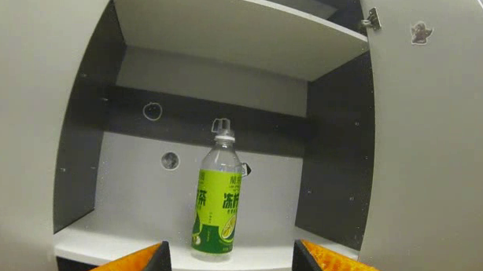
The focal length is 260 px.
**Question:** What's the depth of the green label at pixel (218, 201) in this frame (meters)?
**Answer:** About 0.313 m

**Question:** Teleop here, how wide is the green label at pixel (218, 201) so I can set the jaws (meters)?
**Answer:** About 0.052 m

